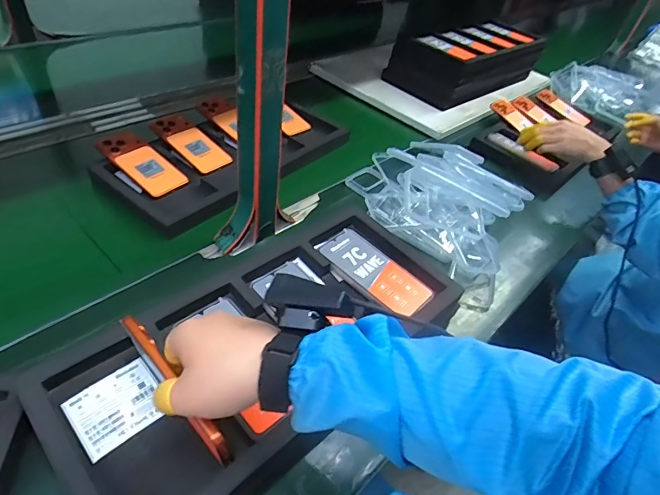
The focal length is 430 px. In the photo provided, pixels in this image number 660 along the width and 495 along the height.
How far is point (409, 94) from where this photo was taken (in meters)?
1.232

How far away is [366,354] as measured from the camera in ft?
0.997

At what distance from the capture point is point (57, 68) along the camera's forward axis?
1.245 metres

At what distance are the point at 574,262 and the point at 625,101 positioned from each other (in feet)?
2.588

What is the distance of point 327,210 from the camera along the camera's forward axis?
0.748 metres

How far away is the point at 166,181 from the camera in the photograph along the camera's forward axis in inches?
29.79

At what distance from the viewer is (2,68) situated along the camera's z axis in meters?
2.091

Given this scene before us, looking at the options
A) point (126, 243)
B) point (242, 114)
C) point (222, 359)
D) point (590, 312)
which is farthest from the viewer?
point (590, 312)

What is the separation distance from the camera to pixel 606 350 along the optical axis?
43.51 inches

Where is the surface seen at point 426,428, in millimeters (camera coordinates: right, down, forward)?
(66, 124, 292)

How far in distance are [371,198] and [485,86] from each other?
62.7 centimetres

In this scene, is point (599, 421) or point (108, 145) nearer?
point (599, 421)

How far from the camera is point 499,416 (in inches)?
11.20

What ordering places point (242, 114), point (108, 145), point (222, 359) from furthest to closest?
point (108, 145)
point (242, 114)
point (222, 359)

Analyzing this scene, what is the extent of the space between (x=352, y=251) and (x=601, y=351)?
86.7 cm

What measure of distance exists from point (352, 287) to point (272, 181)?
0.193 meters

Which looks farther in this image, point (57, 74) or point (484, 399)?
point (57, 74)

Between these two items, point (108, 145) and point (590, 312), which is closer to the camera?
point (108, 145)

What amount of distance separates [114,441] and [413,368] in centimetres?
30.3

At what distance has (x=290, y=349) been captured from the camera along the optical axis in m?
0.318

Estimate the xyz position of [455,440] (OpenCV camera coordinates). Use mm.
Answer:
(83, 128, 285)

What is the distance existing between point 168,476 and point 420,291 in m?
0.374

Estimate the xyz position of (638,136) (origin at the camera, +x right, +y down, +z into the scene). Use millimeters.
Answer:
(905, -325, 1258)
